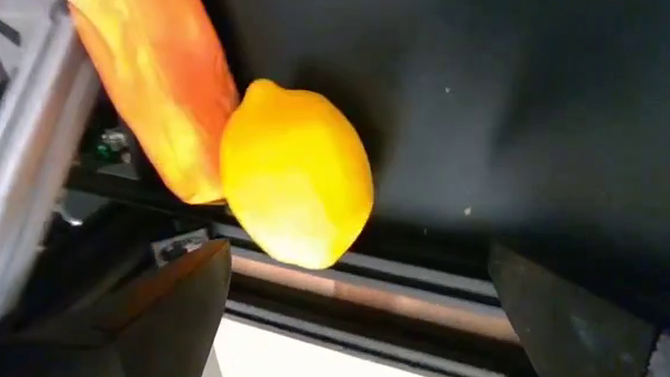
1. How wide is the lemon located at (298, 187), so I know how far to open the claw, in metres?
approximately 0.057 metres
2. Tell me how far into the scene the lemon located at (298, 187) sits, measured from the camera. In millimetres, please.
approximately 126 millimetres
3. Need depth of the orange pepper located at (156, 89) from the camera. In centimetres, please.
approximately 12.9 centimetres
